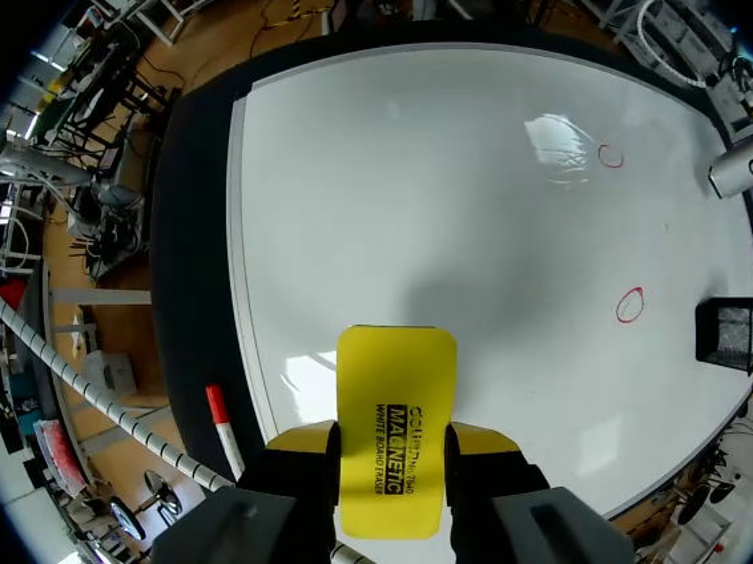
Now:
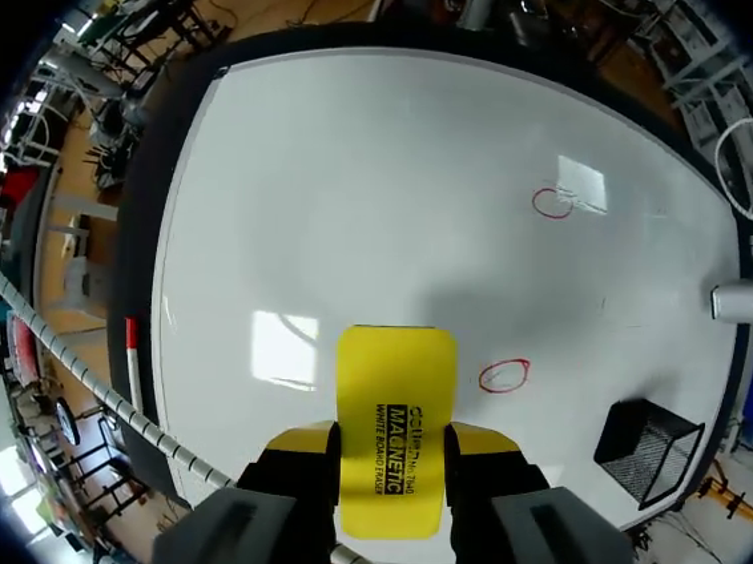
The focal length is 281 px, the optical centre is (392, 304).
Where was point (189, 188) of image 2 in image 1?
[259, 220]
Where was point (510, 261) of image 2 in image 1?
[604, 213]
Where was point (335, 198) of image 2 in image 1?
[455, 190]
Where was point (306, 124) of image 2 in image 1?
[386, 126]
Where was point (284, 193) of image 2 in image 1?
[396, 196]
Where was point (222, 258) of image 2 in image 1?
[343, 283]
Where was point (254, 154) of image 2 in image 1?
[338, 165]
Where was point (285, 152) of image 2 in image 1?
[376, 156]
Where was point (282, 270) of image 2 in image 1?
[427, 274]
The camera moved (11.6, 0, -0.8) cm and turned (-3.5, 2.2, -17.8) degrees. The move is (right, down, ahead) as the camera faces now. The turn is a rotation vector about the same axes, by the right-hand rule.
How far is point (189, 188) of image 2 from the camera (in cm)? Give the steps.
Match in image 1: (259, 220)
Lens distortion: too large to triangulate
Depth ≈ 21.5 cm
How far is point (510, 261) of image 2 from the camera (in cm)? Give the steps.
Match in image 1: (604, 213)
Lens distortion: too large to triangulate
Depth ≈ 21.0 cm
